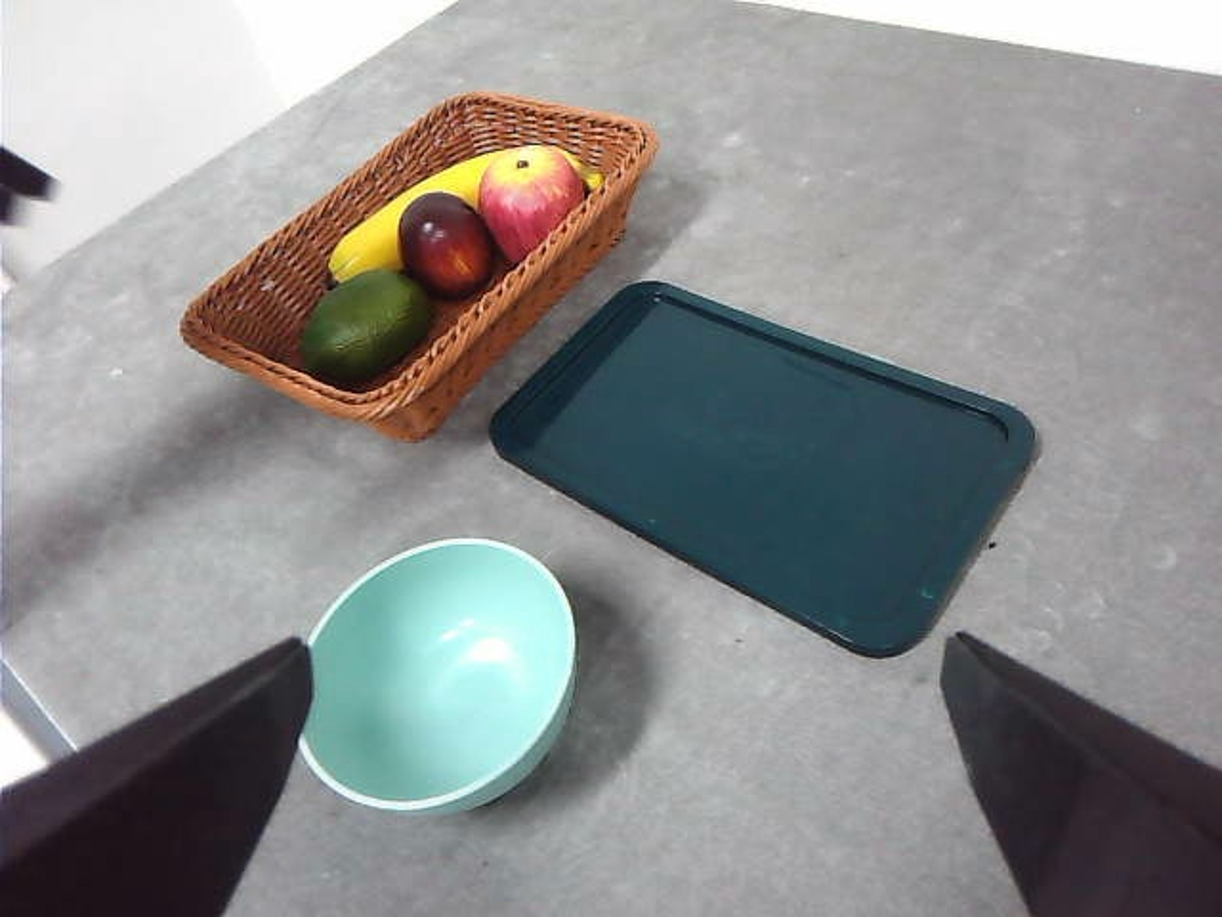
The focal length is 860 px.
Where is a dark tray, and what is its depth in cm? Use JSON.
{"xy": [829, 478], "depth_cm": 44.3}
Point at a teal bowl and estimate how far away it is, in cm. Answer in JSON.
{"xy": [443, 658], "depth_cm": 40.9}
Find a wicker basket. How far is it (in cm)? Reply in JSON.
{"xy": [243, 323], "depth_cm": 55.3}
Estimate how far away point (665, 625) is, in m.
0.412
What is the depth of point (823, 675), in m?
0.383
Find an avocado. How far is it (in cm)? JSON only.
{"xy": [375, 316], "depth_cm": 51.8}
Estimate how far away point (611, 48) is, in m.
0.792
